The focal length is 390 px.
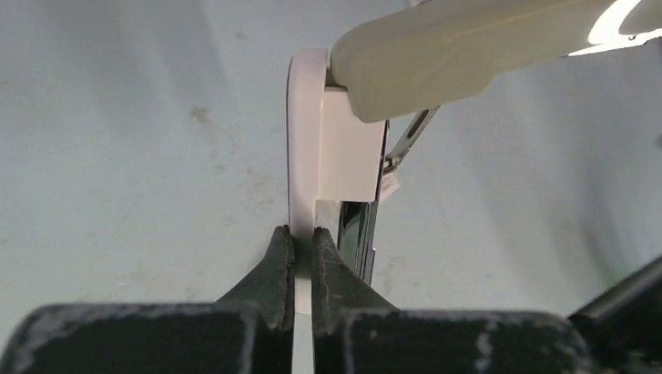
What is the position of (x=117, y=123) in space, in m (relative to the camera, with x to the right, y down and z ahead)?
(-0.139, -0.041, 0.245)

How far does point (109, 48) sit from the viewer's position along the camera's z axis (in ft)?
0.821

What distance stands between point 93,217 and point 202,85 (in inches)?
4.47

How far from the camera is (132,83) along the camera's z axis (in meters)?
0.253

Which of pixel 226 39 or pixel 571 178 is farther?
pixel 571 178

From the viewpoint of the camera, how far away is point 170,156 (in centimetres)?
25.6

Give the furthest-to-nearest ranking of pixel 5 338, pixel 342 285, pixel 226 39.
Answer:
1. pixel 226 39
2. pixel 5 338
3. pixel 342 285

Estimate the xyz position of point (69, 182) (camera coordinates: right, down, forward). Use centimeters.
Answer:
(-15.9, -0.3, 22.8)

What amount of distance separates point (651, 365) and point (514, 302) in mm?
173

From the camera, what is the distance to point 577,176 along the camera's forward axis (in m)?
0.429

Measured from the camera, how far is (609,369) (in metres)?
0.388

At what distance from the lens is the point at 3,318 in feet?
0.671

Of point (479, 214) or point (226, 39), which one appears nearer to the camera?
point (226, 39)

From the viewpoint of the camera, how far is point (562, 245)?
1.317ft

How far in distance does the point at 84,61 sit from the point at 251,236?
0.157 m

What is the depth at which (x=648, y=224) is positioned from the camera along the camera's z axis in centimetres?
46.8

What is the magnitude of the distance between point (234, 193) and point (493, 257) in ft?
0.790

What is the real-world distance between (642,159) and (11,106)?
62.2 centimetres

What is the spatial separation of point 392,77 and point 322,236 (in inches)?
2.16

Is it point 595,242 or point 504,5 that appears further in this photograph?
point 595,242

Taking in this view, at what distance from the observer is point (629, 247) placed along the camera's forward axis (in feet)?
1.467

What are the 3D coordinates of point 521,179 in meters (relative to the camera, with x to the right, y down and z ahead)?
(0.186, -0.007, 0.391)

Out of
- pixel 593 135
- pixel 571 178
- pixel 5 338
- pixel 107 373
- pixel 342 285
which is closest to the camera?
pixel 107 373
